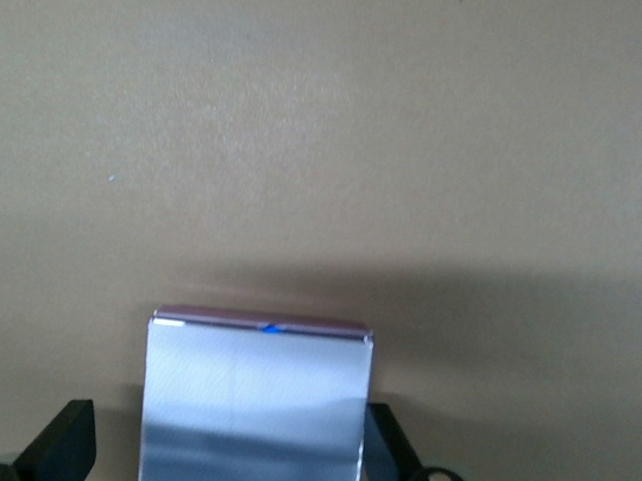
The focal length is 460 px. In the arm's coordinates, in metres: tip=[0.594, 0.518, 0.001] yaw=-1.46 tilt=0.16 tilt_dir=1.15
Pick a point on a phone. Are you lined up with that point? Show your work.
Phone: at (257, 417)
Where the gripper would land: (234, 413)
Offset right in the image: about 0.010 m
Offset up in the image: about 0.003 m
Image right, in the arm's axes = (cos(yaw), sin(yaw)) = (cos(-1.46), sin(-1.46)) = (0.111, -0.994)
Image up, in the arm's axes = (-sin(yaw), cos(yaw)) = (0.994, 0.111)
Move = offset right * image right + offset up * image up = 0.010 * (0.111, -0.994) + 0.003 * (0.994, 0.111) = (0.004, -0.010) m
New position = tip + move = (0.594, 0.518) + (0.004, -0.010) = (0.598, 0.508) m
Length of the move = sqrt(0.004^2 + (-0.010)^2) = 0.011 m
Lined up (within 0.02 m)? 0.011 < 0.02, so yes
